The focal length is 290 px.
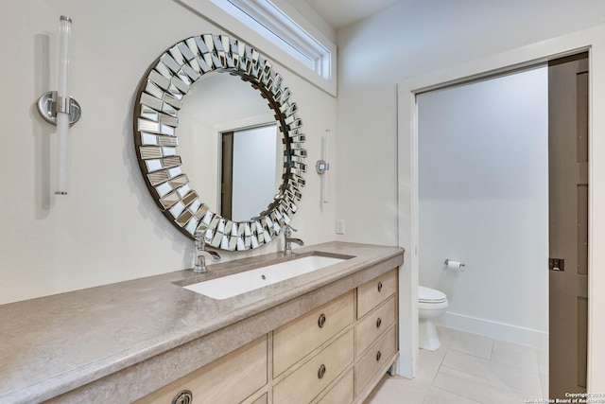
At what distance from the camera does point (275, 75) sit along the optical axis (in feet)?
5.72

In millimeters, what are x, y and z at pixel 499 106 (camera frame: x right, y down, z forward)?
(1727, -837, 2537)

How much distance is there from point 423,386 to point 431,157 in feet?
6.51

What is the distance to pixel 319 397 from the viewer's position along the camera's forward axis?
1.24 metres

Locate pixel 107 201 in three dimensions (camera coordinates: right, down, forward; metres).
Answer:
(-0.72, 0.00, 1.07)

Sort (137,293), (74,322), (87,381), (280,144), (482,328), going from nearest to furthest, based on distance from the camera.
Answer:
(87,381) < (74,322) < (137,293) < (280,144) < (482,328)

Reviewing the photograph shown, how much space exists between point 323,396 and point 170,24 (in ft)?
5.78

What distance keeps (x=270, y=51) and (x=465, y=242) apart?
7.65ft

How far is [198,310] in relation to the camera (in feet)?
2.69

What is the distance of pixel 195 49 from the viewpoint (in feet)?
4.30

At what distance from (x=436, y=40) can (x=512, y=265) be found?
1.93 meters

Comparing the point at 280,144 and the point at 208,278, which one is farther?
the point at 280,144

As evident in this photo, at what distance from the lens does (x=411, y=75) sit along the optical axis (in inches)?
78.2

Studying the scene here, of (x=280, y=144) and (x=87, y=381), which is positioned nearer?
(x=87, y=381)

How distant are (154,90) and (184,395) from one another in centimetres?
109

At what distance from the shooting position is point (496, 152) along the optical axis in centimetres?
254

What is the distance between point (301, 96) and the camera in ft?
6.59

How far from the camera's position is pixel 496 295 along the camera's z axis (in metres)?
2.54

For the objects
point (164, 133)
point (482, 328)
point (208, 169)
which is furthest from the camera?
point (482, 328)

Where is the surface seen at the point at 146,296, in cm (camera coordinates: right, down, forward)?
(-51, 31, 94)

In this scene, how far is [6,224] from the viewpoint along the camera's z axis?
867 millimetres

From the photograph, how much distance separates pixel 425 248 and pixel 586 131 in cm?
165

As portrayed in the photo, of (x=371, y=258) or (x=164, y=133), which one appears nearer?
(x=164, y=133)
